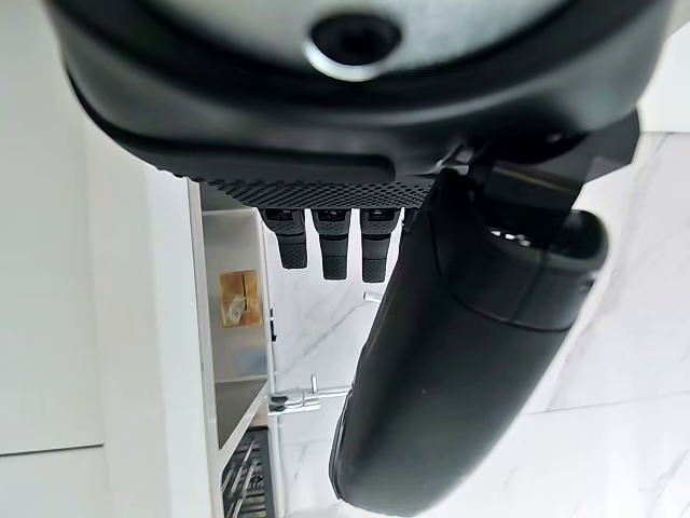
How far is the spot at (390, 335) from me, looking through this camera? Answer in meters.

0.065 m

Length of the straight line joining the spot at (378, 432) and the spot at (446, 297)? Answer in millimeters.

37 mm

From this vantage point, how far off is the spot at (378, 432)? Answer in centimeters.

7.2 cm

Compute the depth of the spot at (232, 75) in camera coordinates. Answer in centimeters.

4.6 cm

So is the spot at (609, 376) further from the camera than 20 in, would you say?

yes

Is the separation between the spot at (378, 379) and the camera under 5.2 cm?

no

